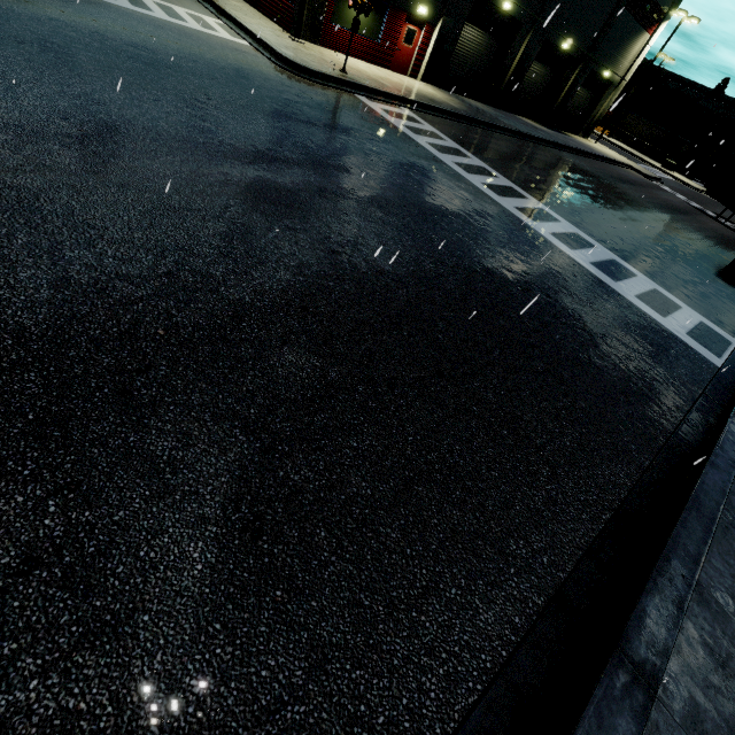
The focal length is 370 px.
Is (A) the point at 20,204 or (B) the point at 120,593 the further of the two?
(A) the point at 20,204

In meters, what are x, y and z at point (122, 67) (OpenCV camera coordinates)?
(-5.15, -6.31, 7.72)

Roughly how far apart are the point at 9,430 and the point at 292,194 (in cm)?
536

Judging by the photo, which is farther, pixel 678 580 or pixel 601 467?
pixel 601 467

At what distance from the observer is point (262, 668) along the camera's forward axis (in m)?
2.15

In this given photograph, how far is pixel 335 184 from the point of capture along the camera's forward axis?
293 inches

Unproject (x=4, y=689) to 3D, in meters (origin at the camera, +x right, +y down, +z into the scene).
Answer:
(-1.76, 1.56, 1.78)

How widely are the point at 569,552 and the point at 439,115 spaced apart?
19.2 m

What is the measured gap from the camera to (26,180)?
4.30 meters

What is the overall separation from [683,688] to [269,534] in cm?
321

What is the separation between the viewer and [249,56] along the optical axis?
40.1 feet

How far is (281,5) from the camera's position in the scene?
1738 cm

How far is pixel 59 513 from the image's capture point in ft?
7.59

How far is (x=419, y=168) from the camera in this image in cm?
1031

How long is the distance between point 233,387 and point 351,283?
252cm

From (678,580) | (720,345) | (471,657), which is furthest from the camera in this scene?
(720,345)

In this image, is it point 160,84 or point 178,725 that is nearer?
point 178,725

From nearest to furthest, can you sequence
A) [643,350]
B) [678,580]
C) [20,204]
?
[678,580] → [20,204] → [643,350]

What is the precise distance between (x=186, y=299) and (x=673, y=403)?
7.48 metres

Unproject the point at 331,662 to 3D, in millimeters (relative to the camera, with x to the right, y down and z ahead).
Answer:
(-225, 1833, 2287)

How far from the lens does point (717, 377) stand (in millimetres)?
7352

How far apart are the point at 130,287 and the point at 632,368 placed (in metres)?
7.64

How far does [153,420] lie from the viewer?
2918mm
